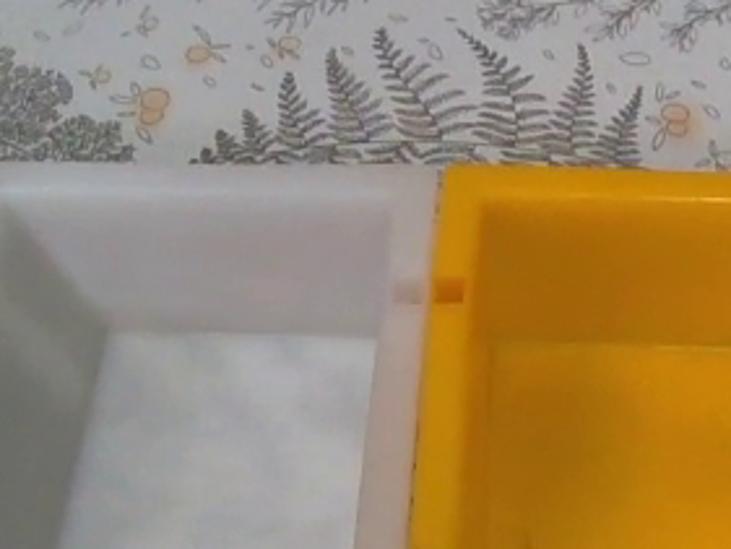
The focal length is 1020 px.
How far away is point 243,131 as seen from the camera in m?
0.357

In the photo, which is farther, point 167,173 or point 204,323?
point 204,323

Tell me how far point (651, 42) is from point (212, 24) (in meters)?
0.161

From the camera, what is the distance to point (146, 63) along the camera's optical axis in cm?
37.9

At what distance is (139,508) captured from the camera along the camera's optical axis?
292 millimetres

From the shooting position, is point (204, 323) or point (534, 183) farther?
point (204, 323)

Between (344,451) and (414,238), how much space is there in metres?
0.083

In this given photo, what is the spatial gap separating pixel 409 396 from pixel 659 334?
0.100 m

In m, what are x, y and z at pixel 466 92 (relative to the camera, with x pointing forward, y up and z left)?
(0.352, 0.063, -0.036)

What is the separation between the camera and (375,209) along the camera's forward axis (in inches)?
9.79

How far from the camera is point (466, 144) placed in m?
0.341

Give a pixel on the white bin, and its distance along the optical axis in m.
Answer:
(188, 511), 0.290 m

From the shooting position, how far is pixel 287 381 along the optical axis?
1.001ft

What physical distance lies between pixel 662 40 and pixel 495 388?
145 mm

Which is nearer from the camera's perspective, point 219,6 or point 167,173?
point 167,173

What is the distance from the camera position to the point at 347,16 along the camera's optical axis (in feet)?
1.233

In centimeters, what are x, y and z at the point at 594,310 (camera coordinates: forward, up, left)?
(27.7, -1.0, -6.3)

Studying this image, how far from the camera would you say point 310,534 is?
282 millimetres
